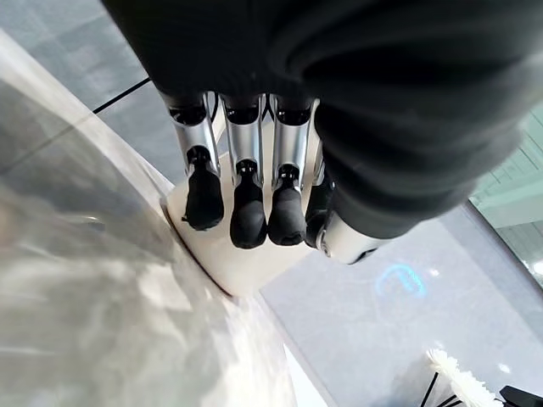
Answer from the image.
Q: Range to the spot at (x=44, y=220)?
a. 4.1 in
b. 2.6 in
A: b
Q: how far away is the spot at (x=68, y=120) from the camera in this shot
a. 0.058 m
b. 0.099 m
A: b
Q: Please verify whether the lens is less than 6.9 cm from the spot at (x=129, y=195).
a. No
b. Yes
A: a
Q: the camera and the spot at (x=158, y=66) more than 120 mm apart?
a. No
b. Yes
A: a
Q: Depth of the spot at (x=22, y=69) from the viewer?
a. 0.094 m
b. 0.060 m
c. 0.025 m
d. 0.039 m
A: a
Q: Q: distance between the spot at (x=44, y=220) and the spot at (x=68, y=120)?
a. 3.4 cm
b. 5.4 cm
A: b
